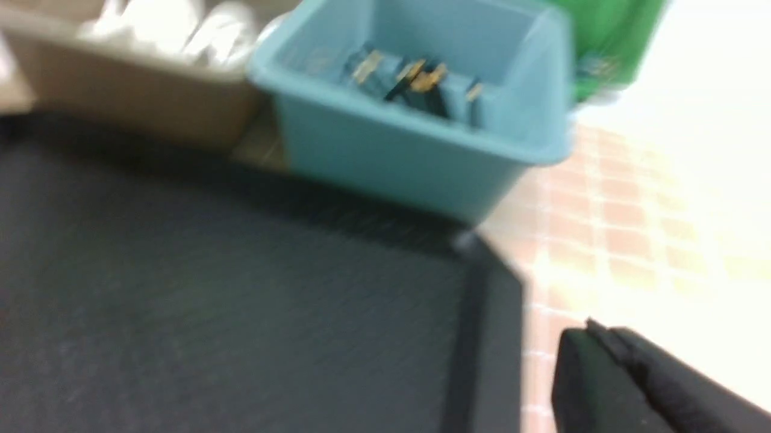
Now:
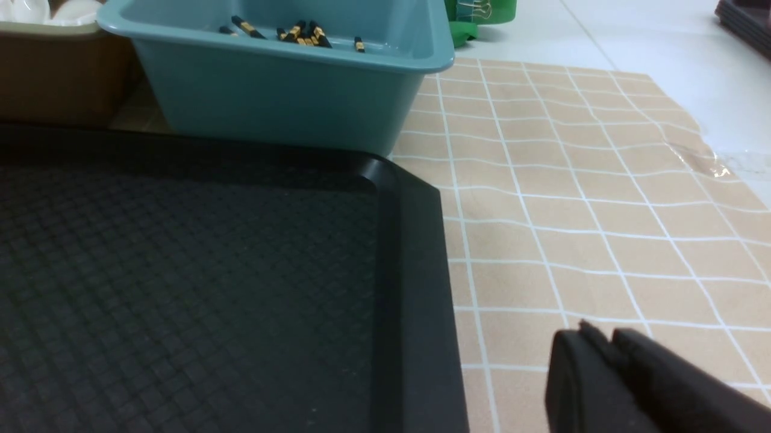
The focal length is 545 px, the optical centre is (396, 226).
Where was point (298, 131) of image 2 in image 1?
[402, 190]
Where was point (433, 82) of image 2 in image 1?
hidden
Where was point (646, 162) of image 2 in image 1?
[738, 273]
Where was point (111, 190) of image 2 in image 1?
[231, 221]
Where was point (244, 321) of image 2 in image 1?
[329, 380]
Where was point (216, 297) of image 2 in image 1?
[309, 350]
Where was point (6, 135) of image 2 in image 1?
[149, 150]
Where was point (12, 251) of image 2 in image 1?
[144, 270]
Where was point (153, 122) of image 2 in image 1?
[274, 155]
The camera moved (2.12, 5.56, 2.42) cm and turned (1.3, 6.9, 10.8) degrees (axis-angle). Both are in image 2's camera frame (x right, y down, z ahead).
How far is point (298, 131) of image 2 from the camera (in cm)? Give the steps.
In image 1: (402, 190)
Lens distortion: small
Without the rotation = (402, 190) rotated by (-1.3, -6.9, -10.8) degrees = (331, 208)
Shift in y = 208 - 131 = 77 px
Pixels from centre = 208 - 226 = -18 px
Depth = (focal length * move down - pixels from centre * move ahead) / shift = (545 * 5.56 - (-18) * 2.42) / 77 = (3030.2 - (-43.56)) / 77 = 3073.76 / 77 = 39.9 cm
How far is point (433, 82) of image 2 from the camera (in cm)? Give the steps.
In image 1: hidden, so can't triangulate
Depth by eye: about 54.6 cm
